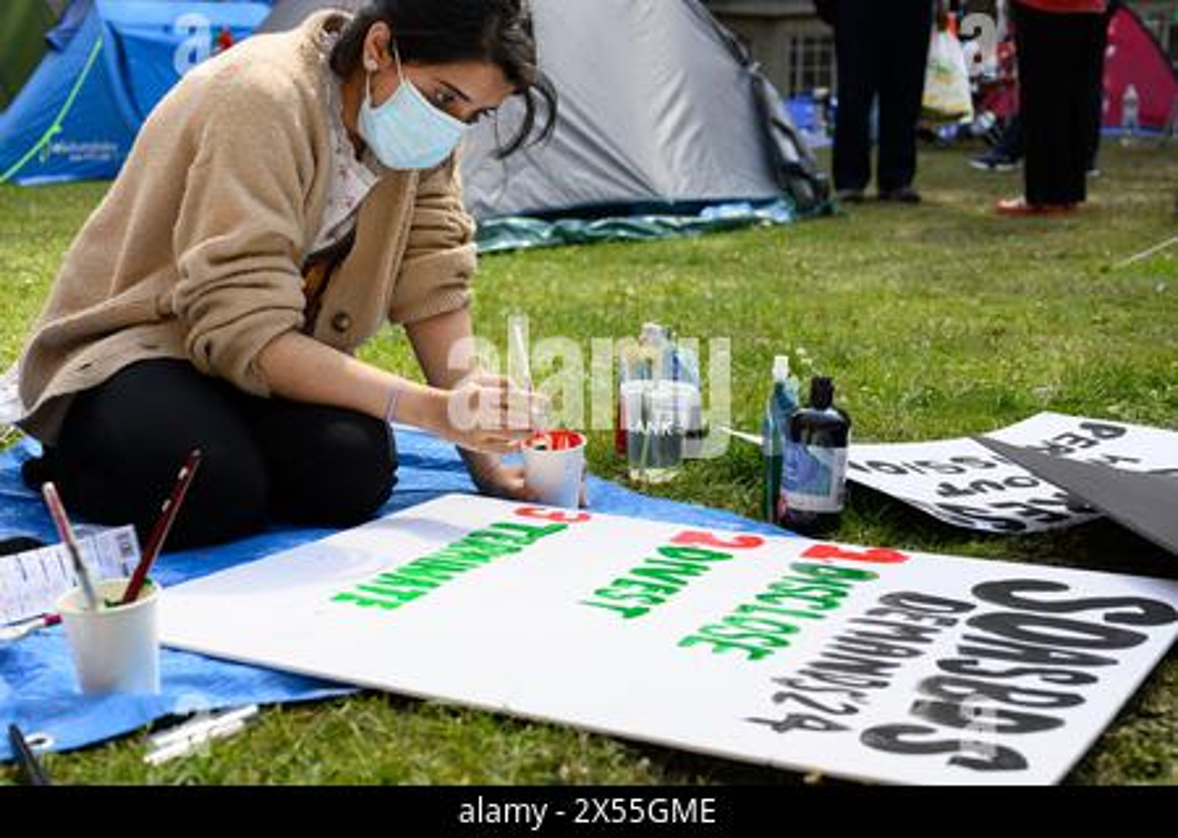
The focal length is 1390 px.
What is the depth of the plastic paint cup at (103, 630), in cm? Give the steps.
Endpoints: (109, 580), (108, 695)
Real size ≈ 13.1 cm
Apparent size = sqrt((109 - 108)^2 + (695 - 580)^2) = 115 px
Distance = focal length * real size / apparent size = 1390 * 13.1 / 115 = 158.3 cm
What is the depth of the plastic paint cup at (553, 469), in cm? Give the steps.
Endpoints: (555, 429), (555, 506)
Real size ≈ 13.4 cm
Apparent size = 506 - 429 = 77 px
Distance = focal length * real size / apparent size = 1390 * 13.4 / 77 = 241.9 cm
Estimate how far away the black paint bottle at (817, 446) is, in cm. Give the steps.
Endpoints: (825, 376), (809, 536)
Real size ≈ 26.3 cm
Apparent size = sqrt((825 - 809)^2 + (536 - 376)^2) = 161 px
Distance = focal length * real size / apparent size = 1390 * 26.3 / 161 = 227.1 cm
